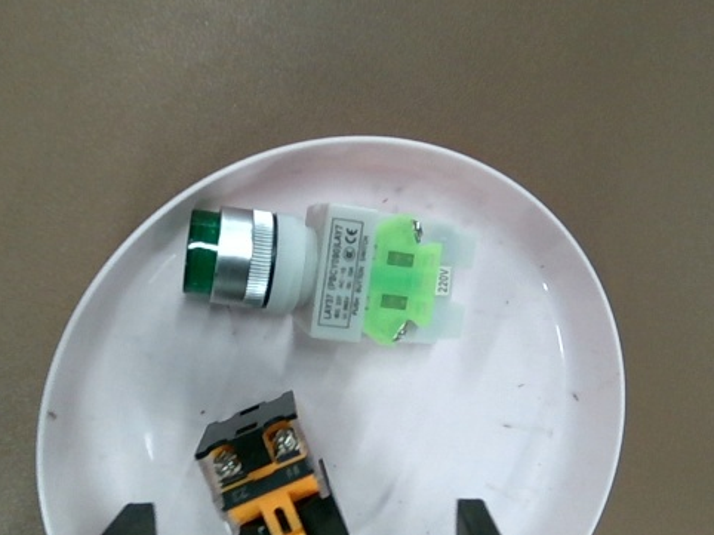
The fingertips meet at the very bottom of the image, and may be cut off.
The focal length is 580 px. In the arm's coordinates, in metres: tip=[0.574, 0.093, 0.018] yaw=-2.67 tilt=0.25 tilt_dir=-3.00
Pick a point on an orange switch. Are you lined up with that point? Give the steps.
Orange switch: at (289, 517)
Where the gripper would land: (309, 519)
Offset right in the image ≈ -0.007 m
Offset up in the image ≈ 0.009 m
Image right, in the arm's axes = (cos(yaw), sin(yaw)) = (cos(-2.67), sin(-2.67)) = (-0.891, -0.454)
Image up, in the arm's axes = (-sin(yaw), cos(yaw)) = (0.454, -0.891)
Move = offset right * image right + offset up * image up = -0.007 * (-0.891, -0.454) + 0.009 * (0.454, -0.891) = (0.010, -0.005) m
New position = tip + move = (0.574, 0.093) + (0.010, -0.005) = (0.584, 0.088) m
Distance to move = sqrt(0.010^2 + (-0.005)^2) = 0.011 m
Lined up (within 0.02 m)? 0.011 < 0.02, so yes
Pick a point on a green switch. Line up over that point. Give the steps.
Green switch: at (319, 276)
Where the gripper would land: (309, 519)
Offset right in the image ≈ 0.005 m
Offset up in the image ≈ 0.071 m
Image right, in the arm's axes = (cos(yaw), sin(yaw)) = (cos(-2.67), sin(-2.67)) = (-0.891, -0.454)
Image up, in the arm's axes = (-sin(yaw), cos(yaw)) = (0.454, -0.891)
Move = offset right * image right + offset up * image up = 0.005 * (-0.891, -0.454) + 0.071 * (0.454, -0.891) = (0.028, -0.066) m
New position = tip + move = (0.574, 0.093) + (0.028, -0.066) = (0.602, 0.027) m
Distance to move = sqrt(0.028^2 + (-0.066)^2) = 0.072 m
Already lined up (within 0.02 m)? 0.072 >= 0.02, so no
